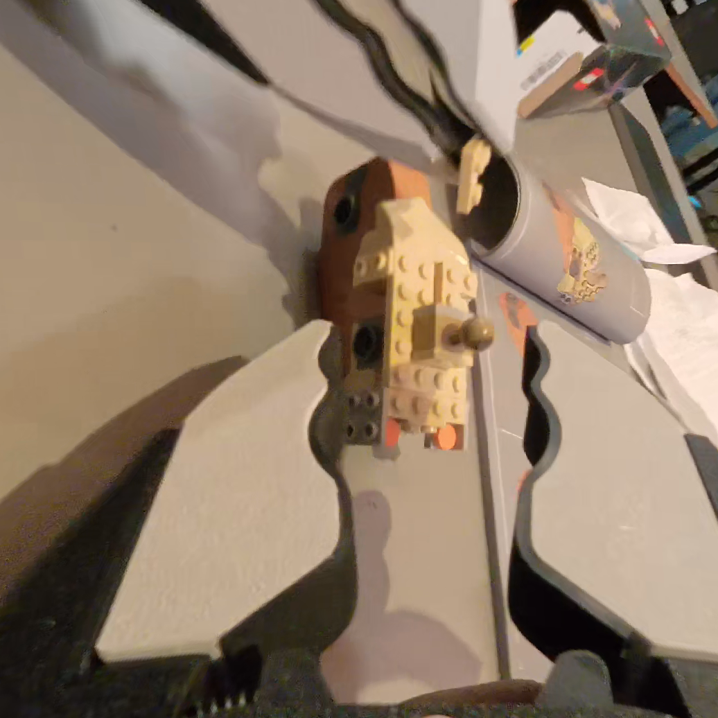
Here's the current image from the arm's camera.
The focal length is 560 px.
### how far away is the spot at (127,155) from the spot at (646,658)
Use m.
Estimated: 0.184 m.

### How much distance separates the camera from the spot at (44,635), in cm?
It's roughly 6.7 cm from the lens.

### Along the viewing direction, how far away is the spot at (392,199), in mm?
Around 176 mm.

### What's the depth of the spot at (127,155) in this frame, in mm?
About 181 mm from the camera.

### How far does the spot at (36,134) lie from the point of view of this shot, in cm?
Looks like 16.6 cm.

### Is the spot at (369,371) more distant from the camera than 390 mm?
no

